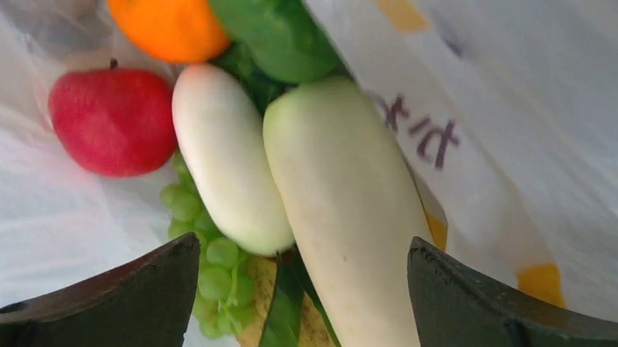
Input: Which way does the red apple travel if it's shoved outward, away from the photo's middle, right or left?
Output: left
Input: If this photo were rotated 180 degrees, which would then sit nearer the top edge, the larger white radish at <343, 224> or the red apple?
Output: the larger white radish
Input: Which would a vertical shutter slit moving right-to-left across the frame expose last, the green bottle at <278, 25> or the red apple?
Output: the red apple
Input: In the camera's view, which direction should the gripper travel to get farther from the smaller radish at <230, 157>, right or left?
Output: right
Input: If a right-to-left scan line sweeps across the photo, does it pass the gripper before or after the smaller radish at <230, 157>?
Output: before
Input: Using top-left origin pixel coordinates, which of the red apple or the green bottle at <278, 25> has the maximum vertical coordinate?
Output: the red apple
